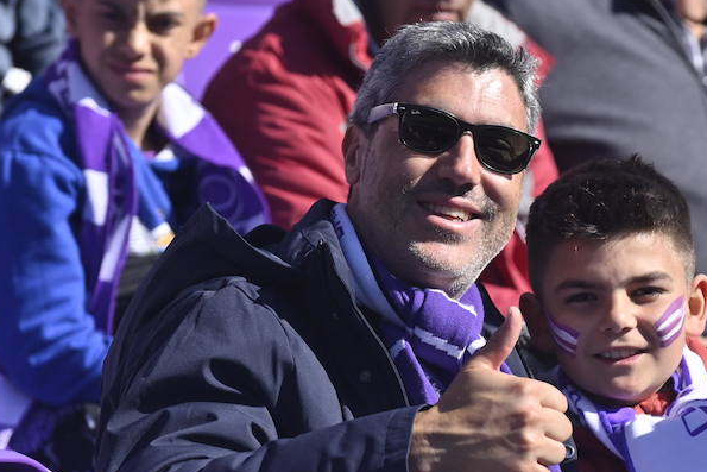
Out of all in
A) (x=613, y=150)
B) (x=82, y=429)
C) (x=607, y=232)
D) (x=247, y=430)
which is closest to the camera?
(x=247, y=430)

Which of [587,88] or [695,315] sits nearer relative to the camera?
[695,315]

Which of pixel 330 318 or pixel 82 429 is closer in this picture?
pixel 330 318

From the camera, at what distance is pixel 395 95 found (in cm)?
512

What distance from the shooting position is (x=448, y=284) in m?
5.01

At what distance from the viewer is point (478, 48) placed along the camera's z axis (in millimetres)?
5130

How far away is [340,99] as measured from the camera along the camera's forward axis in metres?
7.36

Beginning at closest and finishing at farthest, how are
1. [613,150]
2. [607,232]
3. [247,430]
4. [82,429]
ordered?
[247,430] → [607,232] → [82,429] → [613,150]

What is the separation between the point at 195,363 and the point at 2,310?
6.12 feet

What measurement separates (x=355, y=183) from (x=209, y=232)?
476mm

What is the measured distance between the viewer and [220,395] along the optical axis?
446 cm

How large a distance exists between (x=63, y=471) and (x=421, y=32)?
1.47 m

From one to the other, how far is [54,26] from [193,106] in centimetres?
159

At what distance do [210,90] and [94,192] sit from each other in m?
1.12

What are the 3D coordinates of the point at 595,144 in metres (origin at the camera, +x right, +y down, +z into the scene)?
(0.47, -0.18, 7.64)

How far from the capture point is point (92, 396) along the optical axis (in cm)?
641

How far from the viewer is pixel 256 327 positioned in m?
4.58

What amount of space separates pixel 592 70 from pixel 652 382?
2.42 metres

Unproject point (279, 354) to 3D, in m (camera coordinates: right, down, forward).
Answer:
(-0.09, 0.14, 4.60)

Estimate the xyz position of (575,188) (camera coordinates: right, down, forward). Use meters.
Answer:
(0.30, -0.06, 5.32)

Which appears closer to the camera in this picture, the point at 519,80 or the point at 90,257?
the point at 519,80

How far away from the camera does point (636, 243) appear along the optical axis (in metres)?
5.21

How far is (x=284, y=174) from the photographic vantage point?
7.24 meters
